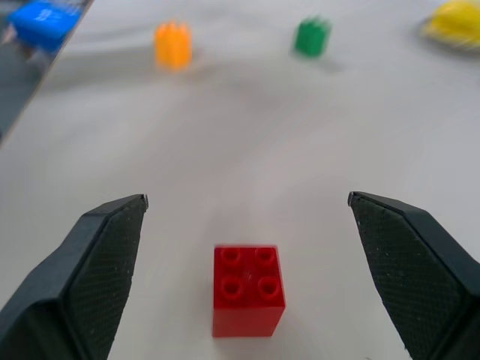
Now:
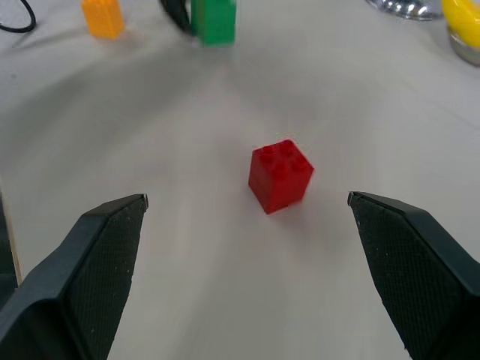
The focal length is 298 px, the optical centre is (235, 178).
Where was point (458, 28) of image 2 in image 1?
out of view
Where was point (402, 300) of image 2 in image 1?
on the gripper
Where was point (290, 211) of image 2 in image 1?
[260, 338]
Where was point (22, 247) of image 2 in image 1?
out of view
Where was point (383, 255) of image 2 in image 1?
on the gripper
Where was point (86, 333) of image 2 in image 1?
on the gripper
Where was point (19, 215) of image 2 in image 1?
out of view
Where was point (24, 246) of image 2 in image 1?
out of view
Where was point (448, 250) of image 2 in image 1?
on the gripper
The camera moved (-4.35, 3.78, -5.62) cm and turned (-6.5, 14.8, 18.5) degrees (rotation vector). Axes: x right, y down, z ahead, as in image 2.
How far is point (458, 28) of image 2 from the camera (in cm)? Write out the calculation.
Match in image 1: out of view, so can't triangulate
Depth ~ 37.7 cm
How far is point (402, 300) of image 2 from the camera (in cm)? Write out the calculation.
Match in image 1: it moves with the camera, so can't triangulate
Depth ~ 7.2 cm
